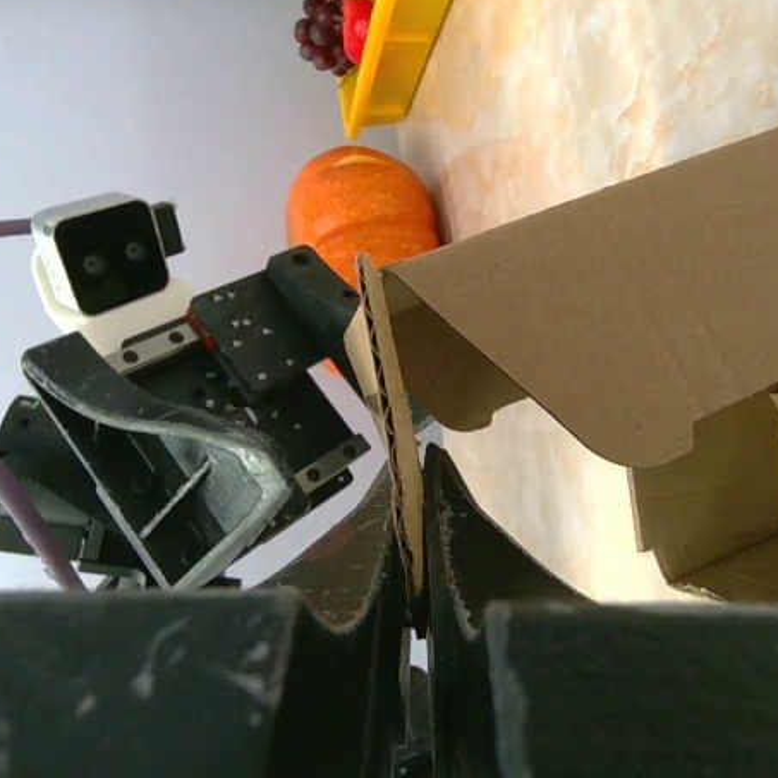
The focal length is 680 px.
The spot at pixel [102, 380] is 23.0 centimeters above the work surface.
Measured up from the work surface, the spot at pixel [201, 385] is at 20.3 centimeters.
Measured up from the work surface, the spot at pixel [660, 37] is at 0.0 centimeters.
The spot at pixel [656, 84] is 0.0 centimeters above the work surface.
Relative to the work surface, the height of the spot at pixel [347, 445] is 14.8 centimeters.
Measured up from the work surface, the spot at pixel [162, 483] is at 21.6 centimeters.
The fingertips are 14.7 centimeters off the work surface.
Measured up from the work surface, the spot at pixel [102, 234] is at 23.4 centimeters.
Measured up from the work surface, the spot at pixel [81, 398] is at 23.6 centimeters.
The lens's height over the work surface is 17.7 centimeters.
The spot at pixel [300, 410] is 16.6 centimeters above the work surface.
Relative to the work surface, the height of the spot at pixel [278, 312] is 16.9 centimeters.
